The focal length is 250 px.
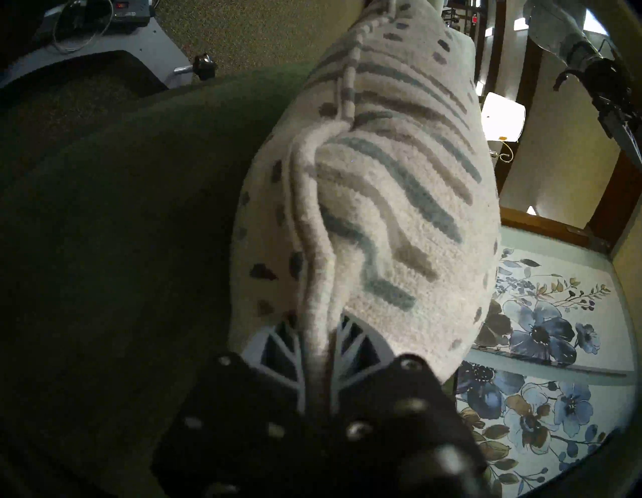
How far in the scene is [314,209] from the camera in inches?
3.73

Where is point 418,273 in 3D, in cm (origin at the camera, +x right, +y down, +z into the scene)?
(4.4, 1.1, 10.3)

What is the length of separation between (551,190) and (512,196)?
1.377m

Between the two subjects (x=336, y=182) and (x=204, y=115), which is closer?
(x=336, y=182)

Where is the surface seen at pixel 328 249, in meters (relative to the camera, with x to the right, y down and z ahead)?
(0.005, 0.001, 0.093)

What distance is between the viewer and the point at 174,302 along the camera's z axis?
0.448 ft

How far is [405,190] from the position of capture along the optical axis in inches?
4.04

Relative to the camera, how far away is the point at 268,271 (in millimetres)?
105

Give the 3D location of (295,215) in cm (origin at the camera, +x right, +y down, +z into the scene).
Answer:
(-0.8, -1.2, 9.6)

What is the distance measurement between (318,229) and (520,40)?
21.903 ft

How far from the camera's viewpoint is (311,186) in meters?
0.097

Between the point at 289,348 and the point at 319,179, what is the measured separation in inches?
2.58

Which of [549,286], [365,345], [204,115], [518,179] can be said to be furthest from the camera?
[518,179]

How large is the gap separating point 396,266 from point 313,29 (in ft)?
5.308

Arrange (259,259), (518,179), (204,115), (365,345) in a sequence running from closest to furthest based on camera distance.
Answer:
(365,345)
(259,259)
(204,115)
(518,179)

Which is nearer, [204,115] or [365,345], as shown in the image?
[365,345]

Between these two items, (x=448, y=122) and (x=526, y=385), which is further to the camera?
(x=526, y=385)

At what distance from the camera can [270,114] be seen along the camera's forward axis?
0.251m

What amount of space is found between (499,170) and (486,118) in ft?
12.487

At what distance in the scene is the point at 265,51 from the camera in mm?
901

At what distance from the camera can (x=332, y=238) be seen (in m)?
0.095

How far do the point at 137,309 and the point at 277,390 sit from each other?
10.4cm

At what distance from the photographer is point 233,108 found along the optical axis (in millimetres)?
232
